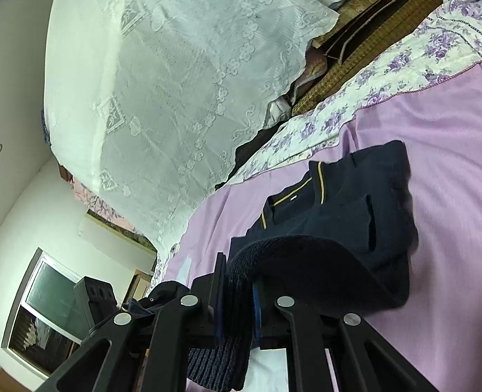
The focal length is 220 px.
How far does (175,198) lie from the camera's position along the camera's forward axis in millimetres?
1035

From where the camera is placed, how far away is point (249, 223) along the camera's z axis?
0.47 meters

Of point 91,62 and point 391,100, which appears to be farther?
point 91,62

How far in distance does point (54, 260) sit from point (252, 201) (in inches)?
81.30

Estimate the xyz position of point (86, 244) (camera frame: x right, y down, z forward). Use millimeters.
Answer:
(-1439, 430, 1630)

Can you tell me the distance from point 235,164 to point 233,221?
0.32 meters

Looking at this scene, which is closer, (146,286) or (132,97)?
(132,97)

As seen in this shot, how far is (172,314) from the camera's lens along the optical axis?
0.218 ft

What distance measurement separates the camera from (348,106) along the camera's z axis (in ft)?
0.99

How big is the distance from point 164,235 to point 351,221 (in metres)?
1.14

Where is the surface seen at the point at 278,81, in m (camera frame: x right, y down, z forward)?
(0.097, -0.296, 0.502)

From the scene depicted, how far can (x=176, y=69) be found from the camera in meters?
0.56

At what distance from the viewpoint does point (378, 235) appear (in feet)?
0.59

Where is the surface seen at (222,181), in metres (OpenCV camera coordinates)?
(-0.076, -0.059, 0.897)

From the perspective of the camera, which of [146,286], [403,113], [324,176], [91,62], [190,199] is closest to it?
[403,113]

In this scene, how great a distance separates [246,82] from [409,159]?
0.48 meters

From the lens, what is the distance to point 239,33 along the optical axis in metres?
0.42

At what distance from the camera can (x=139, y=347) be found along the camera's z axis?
0.06m

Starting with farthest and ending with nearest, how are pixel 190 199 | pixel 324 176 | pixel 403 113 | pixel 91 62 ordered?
pixel 190 199 > pixel 91 62 > pixel 324 176 > pixel 403 113

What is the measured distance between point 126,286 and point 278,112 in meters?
1.92

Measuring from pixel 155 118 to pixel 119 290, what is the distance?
1674 mm

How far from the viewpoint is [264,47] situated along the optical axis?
0.44 m

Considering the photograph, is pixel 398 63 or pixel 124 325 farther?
pixel 398 63
